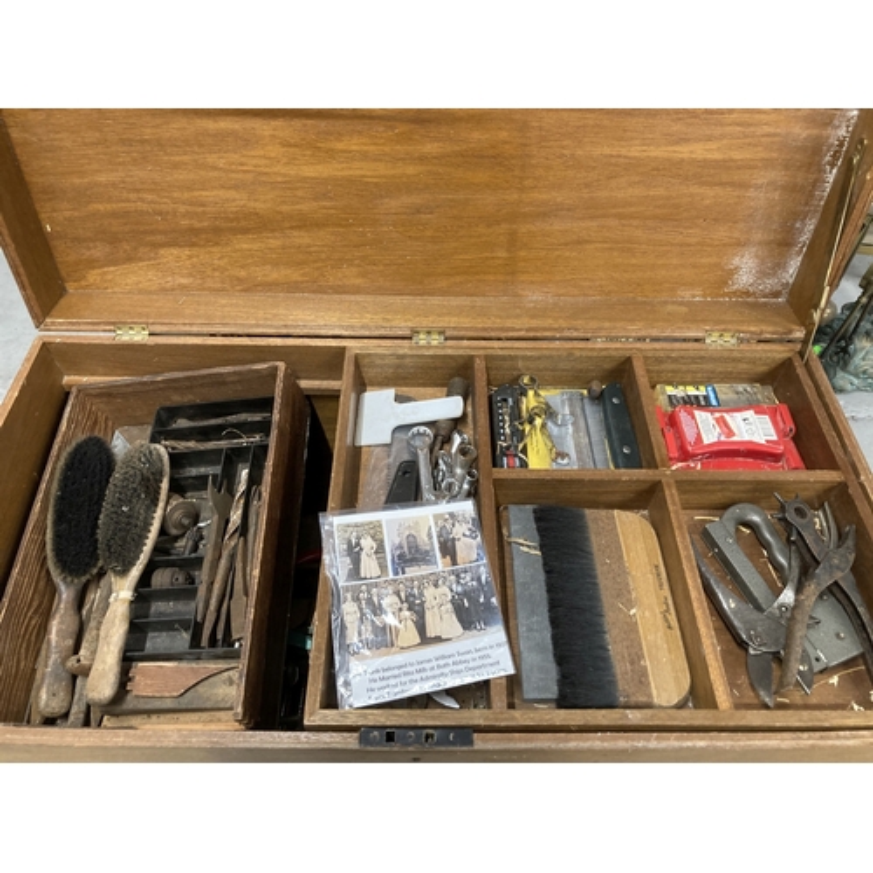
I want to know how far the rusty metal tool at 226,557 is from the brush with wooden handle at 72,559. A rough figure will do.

142 millimeters.

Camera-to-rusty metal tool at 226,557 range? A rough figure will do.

812 millimeters.

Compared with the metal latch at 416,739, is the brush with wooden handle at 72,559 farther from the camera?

Yes.

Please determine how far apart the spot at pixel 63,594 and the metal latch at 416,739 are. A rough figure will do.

365 millimeters.

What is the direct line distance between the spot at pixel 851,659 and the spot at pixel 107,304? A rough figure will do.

797 millimeters.

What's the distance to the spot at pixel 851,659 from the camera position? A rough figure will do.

768 millimeters.

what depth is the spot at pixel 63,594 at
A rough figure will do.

804 millimeters.

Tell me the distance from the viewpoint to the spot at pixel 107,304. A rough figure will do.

911 millimeters.

